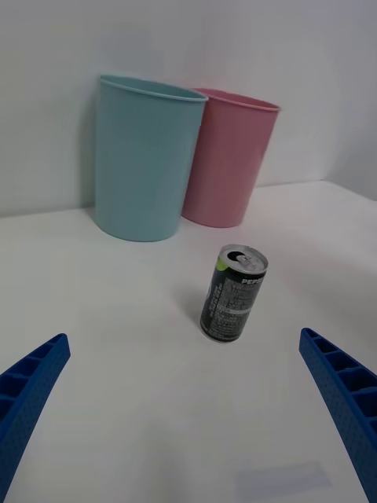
Is the can small enough across to fit a 1 inch opening? Reply YES or NO. NO
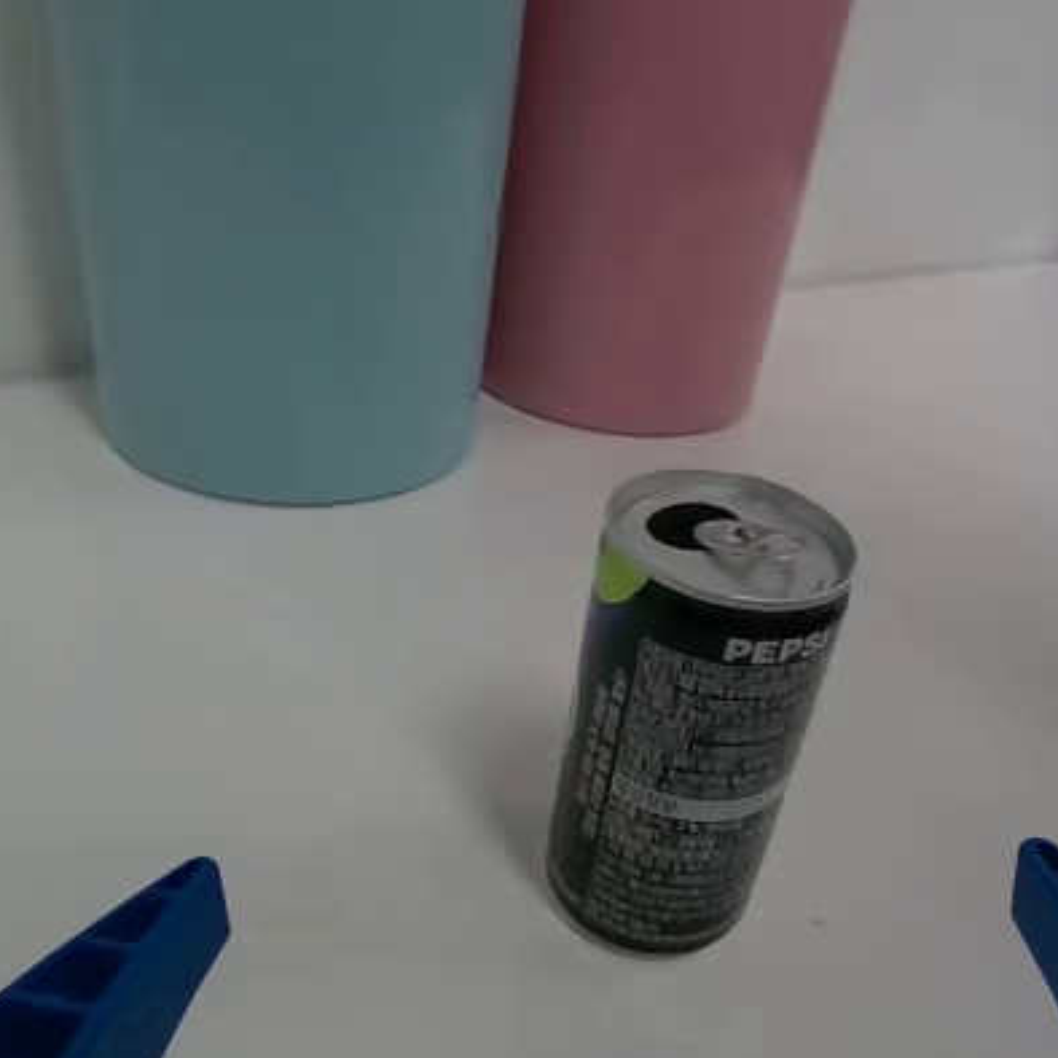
Is the small silver-grey aluminum can small enough across to fit a 1 inch opening? Reply YES or NO. NO
